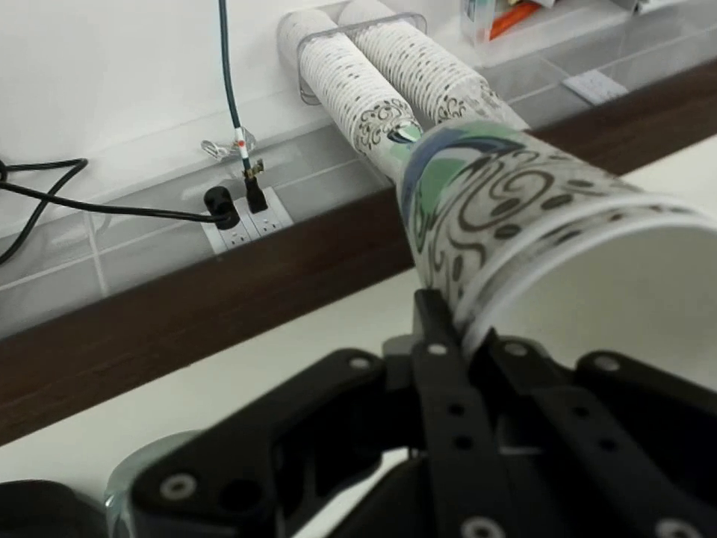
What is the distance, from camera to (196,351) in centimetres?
24.7

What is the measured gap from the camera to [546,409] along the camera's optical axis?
98mm

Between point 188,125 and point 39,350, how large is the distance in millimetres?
720

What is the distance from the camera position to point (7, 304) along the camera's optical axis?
2.283ft

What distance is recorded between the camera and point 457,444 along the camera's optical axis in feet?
0.291

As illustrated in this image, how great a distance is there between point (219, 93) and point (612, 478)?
91.2cm

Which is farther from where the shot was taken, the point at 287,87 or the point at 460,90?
the point at 287,87

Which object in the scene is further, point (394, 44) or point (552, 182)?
point (394, 44)

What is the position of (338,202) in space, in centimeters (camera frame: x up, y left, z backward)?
(9.7, 2.9, -80.0)

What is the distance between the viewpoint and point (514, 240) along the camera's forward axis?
14.1 cm

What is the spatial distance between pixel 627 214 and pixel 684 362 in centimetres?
7.2

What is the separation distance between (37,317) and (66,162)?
28.3 centimetres

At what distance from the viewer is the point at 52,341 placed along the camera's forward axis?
9.97 inches

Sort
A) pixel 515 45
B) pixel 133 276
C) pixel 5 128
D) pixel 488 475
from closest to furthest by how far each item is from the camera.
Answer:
1. pixel 488 475
2. pixel 133 276
3. pixel 5 128
4. pixel 515 45

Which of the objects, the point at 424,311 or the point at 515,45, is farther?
the point at 515,45

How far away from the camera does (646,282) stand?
0.583 feet

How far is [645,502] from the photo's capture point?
7.4 centimetres

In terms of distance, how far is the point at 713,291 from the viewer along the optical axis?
0.549 ft

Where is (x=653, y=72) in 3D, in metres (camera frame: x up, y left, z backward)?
(0.360, -0.537, -1.019)

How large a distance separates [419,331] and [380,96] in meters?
0.598

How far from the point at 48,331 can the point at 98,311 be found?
24 mm

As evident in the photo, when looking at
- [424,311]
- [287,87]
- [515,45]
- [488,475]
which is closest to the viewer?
[488,475]

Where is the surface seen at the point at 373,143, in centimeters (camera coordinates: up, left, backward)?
(15.6, -1.9, -68.1)
